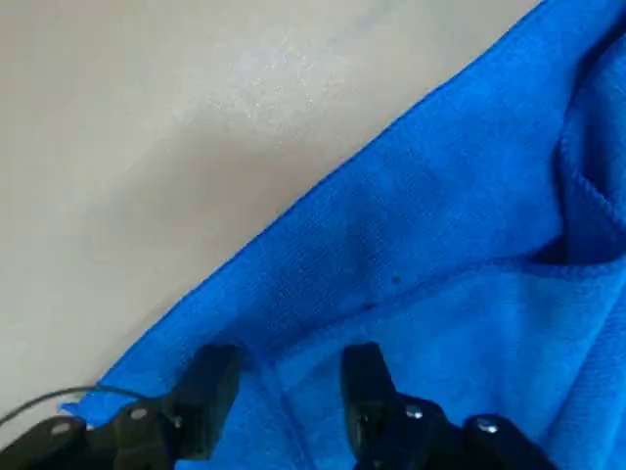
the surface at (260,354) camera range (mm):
166
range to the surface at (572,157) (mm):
156
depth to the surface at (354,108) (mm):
151
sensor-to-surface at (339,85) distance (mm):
149
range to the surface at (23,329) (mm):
159
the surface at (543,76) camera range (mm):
152
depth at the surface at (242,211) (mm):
156
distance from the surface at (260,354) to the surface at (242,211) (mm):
64
